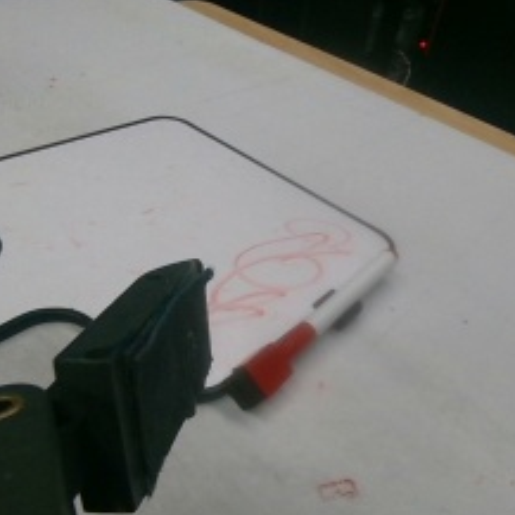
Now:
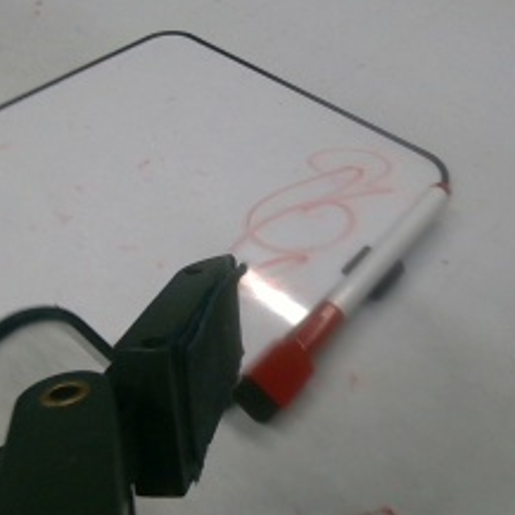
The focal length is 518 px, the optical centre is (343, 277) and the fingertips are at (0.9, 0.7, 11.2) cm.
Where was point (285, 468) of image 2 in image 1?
[267, 446]
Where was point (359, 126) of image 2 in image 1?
[325, 205]
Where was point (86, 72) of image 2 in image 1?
[95, 137]
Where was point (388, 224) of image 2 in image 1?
[349, 276]
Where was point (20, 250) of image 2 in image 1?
[38, 264]
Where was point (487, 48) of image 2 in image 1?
[424, 163]
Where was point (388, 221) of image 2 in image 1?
[348, 274]
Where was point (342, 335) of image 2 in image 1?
[312, 352]
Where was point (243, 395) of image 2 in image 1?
[233, 384]
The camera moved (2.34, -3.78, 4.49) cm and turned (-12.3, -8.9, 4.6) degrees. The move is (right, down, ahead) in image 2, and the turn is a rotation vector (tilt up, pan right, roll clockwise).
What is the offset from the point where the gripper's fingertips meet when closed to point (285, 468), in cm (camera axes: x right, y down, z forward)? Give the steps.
In image 1: (267, 446)
Lens distortion: small
Corrected for the turn = (267, 446) rotated by (12.3, 8.9, -4.6) degrees = (358, 330)
Disparity in y = 330 − 468 = -138 px
Pixels from centre = 330 − 277 = 53 px
Depth = (focal length × move down − pixels from centre × move ahead) / disparity = (518 × (-3.78) − 53 × 4.49) / (-138) = (-1958.04 − 237.97) / (-138) = -2196.01 / (-138) = 15.9 cm
Right of the camera = (x − centre x) × depth / focal length = (285 − 343) × 15.9 / 518 = -1.8 cm
Down from the camera = (y − centre y) × depth / focal length = (468 − 277) × 15.9 / 518 = 5.9 cm
Offset = (right, down, depth) − fingertips = (-1.8, 5.9, 15.9) − (0.9, 0.7, 11.2) = (-2.7, 5.2, 4.7) cm
Between the fingers? no
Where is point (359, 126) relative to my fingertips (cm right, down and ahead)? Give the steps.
In image 1: (325, 205)
Lens distortion: small
Corrected for the turn = (325, 205) rotated by (12.3, 8.9, -4.6) degrees = (396, 84)
Disparity in y = 84 − 126 = -42 px
Pixels from centre = 84 − 277 = -193 px
Depth = (focal length × move down − pixels from centre × move ahead) / disparity = (518 × (-3.78) − (-193) × 4.49) / (-42) = (-1958.04 − (-866.57)) / (-42) = -1091.47 / (-42) = 26.0 cm
Right of the camera = (x − centre x) × depth / focal length = (359 − 343) × 26.0 / 518 = 0.8 cm
Down from the camera = (y − centre y) × depth / focal length = (126 − 277) × 26.0 / 518 = -7.6 cm
Offset = (right, down, depth) − fingertips = (0.8, -7.6, 26.0) − (0.9, 0.7, 11.2) = (-0.1, -8.3, 14.8) cm
Between the fingers? no
